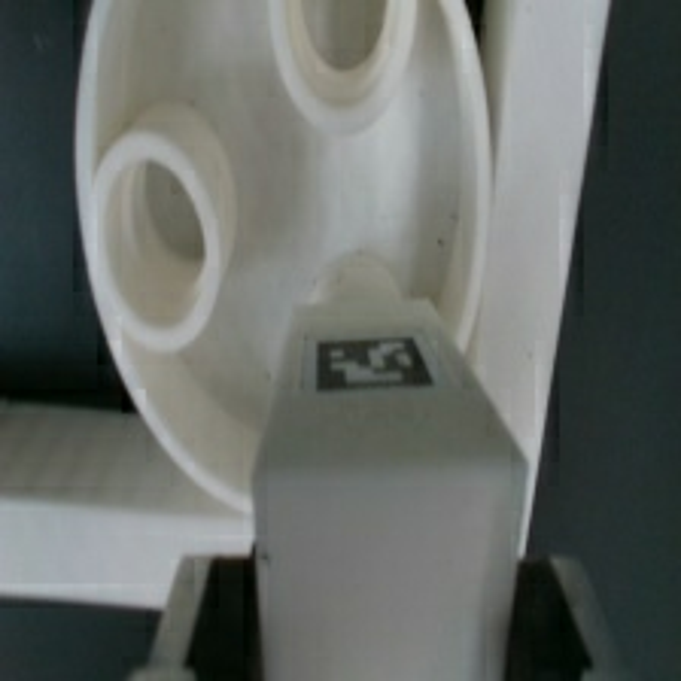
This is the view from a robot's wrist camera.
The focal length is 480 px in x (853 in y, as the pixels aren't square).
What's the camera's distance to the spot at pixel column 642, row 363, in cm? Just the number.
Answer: 16.0
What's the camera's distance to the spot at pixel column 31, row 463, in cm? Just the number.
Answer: 15.2
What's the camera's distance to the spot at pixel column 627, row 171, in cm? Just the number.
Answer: 14.5
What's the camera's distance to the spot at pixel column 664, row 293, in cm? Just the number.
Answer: 15.4
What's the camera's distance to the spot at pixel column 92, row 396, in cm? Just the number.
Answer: 16.7
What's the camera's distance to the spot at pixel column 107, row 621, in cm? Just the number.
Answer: 19.1
